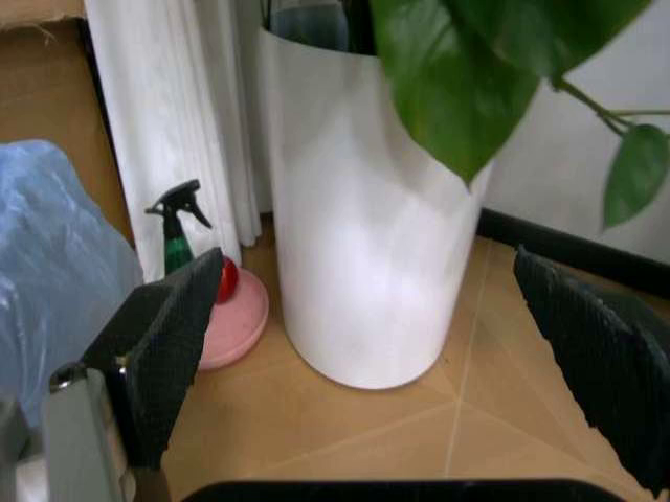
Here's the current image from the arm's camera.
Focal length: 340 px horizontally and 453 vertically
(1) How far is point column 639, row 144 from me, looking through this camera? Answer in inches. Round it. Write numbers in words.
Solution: thirteen inches
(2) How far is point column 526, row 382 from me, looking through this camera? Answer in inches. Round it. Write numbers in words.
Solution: twenty-four inches
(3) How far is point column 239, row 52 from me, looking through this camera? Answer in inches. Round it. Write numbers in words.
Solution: twenty-six inches
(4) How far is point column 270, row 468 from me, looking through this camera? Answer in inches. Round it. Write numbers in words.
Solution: twenty inches
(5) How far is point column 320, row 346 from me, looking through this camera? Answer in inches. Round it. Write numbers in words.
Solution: twenty-three inches
